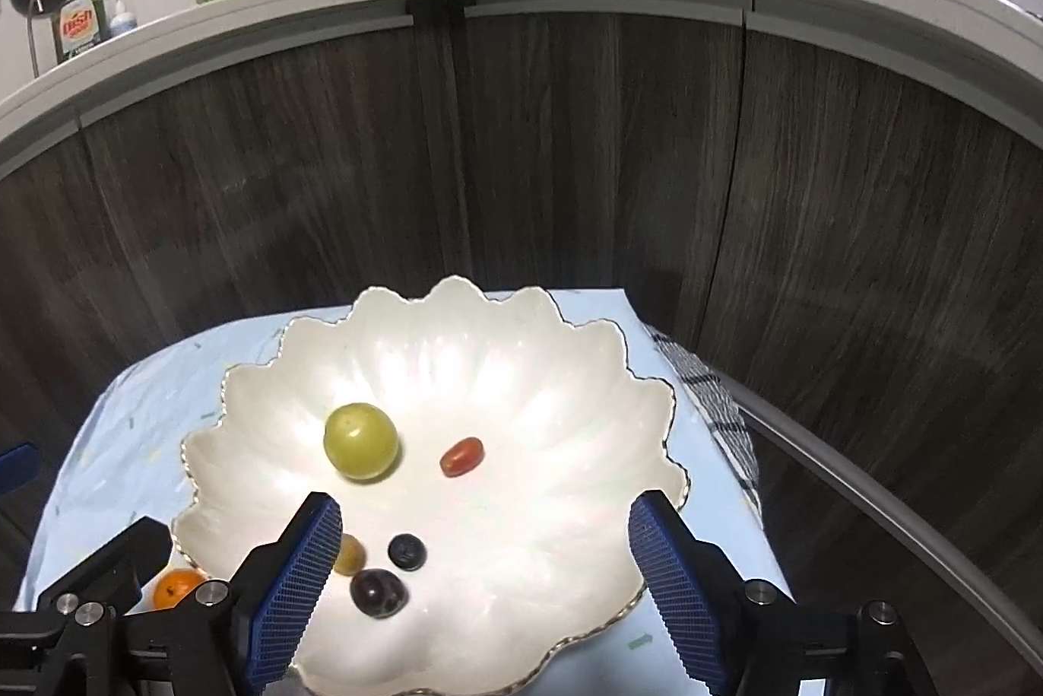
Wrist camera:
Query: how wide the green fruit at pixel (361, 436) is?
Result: Best guess: 4.7 cm.
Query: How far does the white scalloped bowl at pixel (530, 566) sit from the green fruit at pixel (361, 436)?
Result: Around 12.3 cm, point to point.
